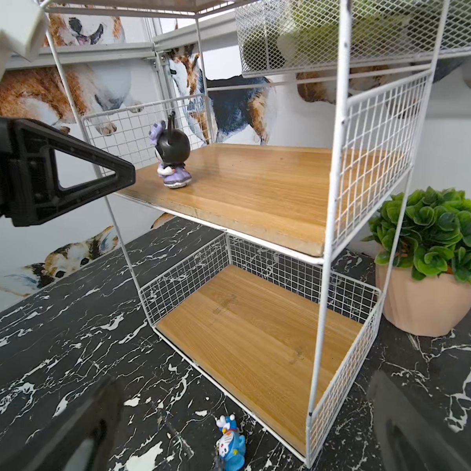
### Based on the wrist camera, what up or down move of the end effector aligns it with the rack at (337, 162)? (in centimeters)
up 6

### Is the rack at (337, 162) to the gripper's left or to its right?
right

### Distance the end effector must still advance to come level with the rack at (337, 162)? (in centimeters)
6

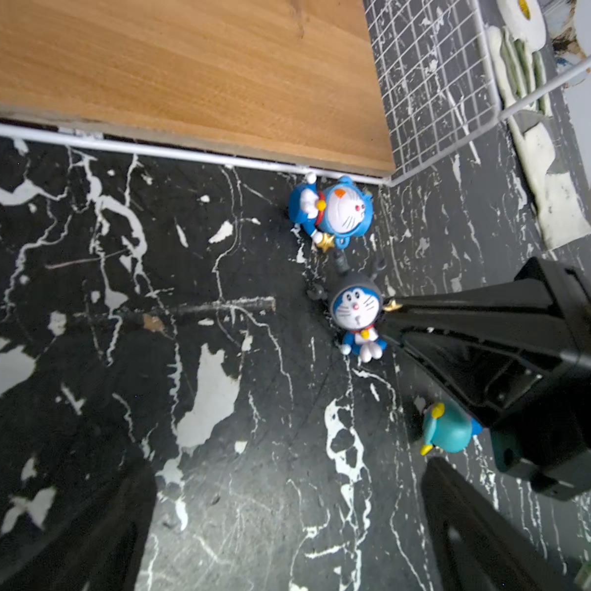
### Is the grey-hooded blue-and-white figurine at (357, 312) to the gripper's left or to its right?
right

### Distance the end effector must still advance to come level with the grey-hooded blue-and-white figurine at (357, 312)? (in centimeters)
8

